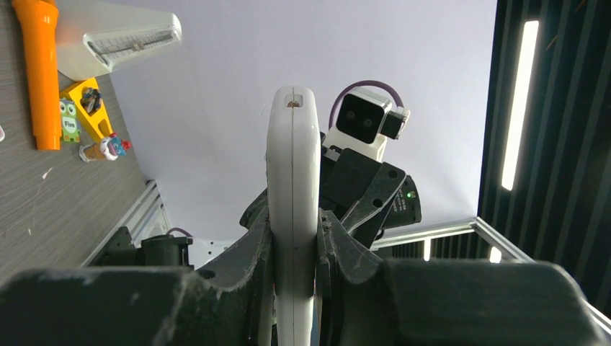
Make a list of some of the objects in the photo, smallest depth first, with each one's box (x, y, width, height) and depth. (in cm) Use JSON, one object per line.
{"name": "orange plastic handle", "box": [12, 0, 49, 150], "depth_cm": 42.8}
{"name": "small toy figurine", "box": [59, 98, 21, 44], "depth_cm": 48.7}
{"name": "small toy figurine", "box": [79, 133, 52, 29], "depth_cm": 53.0}
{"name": "small toy figurine", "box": [81, 88, 21, 26], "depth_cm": 54.7}
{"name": "yellow plastic block", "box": [60, 78, 53, 65], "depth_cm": 56.8}

